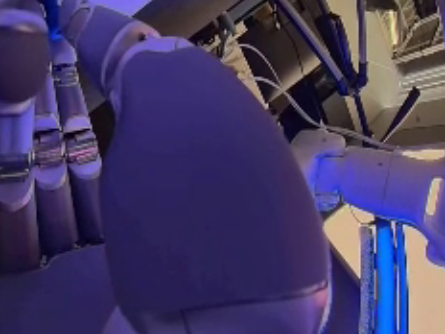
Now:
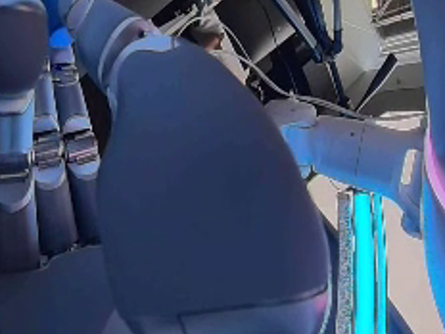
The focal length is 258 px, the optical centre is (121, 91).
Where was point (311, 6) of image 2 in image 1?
[338, 39]
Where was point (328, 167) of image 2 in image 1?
[356, 197]
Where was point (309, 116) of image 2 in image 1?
[339, 146]
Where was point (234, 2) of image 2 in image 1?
[258, 34]
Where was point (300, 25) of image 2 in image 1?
[326, 57]
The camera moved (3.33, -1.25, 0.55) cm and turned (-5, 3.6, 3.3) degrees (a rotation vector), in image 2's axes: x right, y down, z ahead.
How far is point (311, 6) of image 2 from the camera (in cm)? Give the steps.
Match in image 1: (338, 39)
Lens distortion: too large to triangulate
Estimated depth ≈ 54.4 cm
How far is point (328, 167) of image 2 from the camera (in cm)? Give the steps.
Match in image 1: (356, 197)
Lens distortion: too large to triangulate
Estimated depth ≈ 34.9 cm
